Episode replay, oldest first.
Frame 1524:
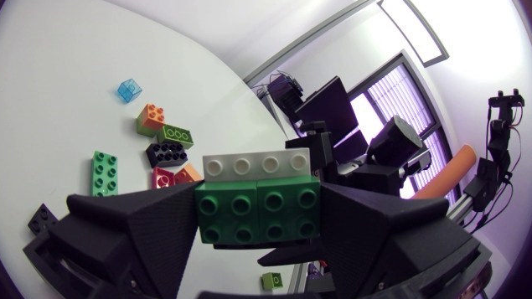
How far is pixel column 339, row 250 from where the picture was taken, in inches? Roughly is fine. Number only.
3
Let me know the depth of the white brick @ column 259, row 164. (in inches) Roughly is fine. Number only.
4
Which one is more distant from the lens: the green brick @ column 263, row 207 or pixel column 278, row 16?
pixel column 278, row 16
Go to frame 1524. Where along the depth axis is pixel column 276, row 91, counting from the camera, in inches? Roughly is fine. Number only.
60
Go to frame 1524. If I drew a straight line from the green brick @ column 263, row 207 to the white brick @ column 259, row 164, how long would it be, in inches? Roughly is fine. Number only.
1
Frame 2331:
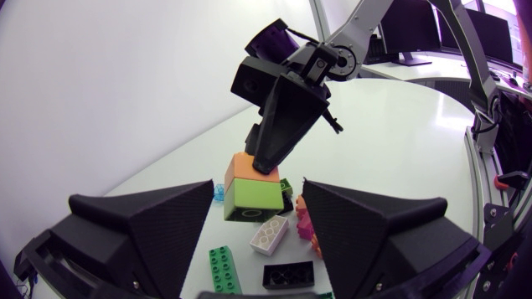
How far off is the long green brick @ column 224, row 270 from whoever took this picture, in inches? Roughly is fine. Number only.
9
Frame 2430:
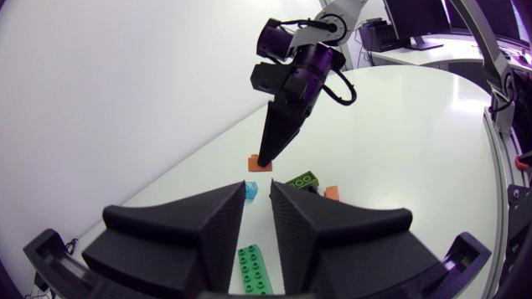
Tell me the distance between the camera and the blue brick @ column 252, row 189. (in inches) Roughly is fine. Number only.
15
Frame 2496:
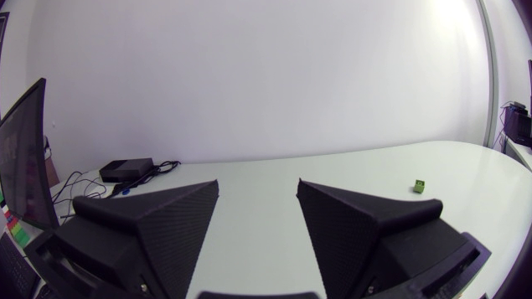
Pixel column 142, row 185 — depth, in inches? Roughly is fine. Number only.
23
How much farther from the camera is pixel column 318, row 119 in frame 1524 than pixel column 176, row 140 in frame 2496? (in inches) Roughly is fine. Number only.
31
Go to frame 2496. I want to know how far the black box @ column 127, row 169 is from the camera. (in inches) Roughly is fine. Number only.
22
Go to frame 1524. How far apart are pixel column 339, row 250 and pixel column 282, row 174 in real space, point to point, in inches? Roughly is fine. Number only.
2
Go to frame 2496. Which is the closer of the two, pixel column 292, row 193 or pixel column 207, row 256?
pixel column 207, row 256
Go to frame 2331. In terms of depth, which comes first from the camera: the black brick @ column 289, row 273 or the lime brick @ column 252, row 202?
lime brick
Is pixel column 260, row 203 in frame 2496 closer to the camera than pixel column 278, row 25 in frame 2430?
No.
